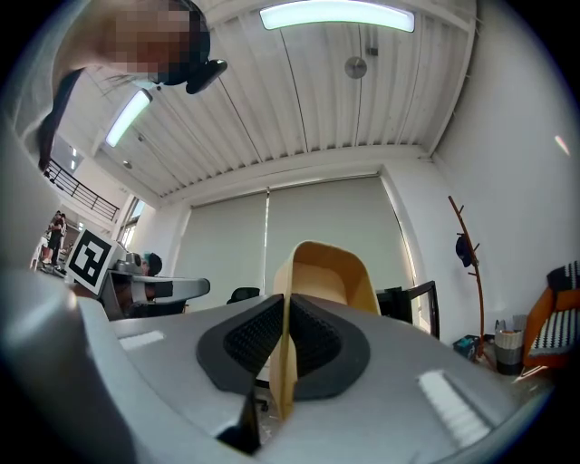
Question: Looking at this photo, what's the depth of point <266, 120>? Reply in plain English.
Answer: Point <266, 120> has a depth from the camera of 1.40 m.

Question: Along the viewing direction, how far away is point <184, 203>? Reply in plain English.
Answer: The distance between the lens and point <184, 203> is 2.28 m.

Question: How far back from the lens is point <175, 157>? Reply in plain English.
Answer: Point <175, 157> appears at a camera distance of 1.67 m.

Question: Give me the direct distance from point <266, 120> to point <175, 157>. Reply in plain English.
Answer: The direct distance between point <266, 120> and point <175, 157> works out to 1.58 m.

